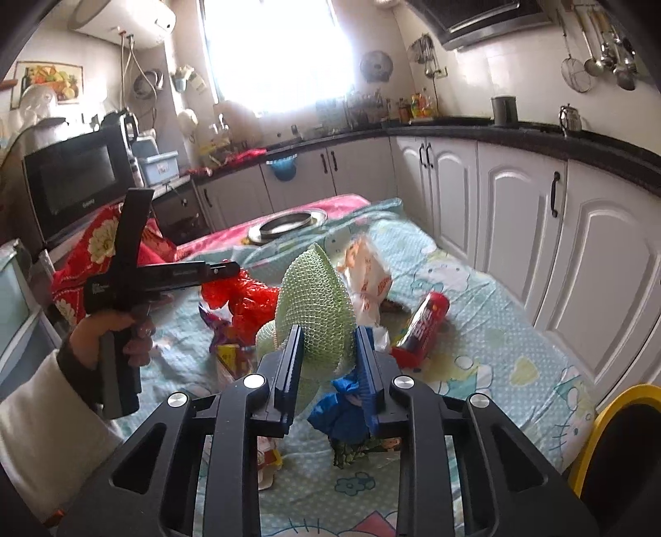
At which pixel can you see a white-and-orange wrapper, and how far away, in inches?
=> (368, 281), 10.9 in
At which pixel can you see a red snack tube, and how far away, in inches?
=> (426, 326), 9.2 in
